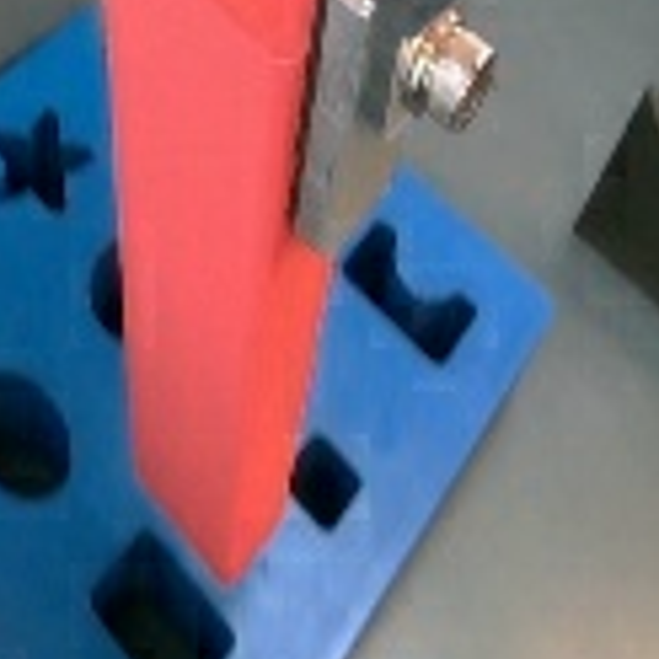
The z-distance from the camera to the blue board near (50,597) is 10.4 inches.
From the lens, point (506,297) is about 14.1 inches away.
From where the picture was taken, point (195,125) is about 5.4 inches away.
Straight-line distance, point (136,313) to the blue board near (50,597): 4.3 inches.
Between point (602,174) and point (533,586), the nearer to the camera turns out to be point (533,586).
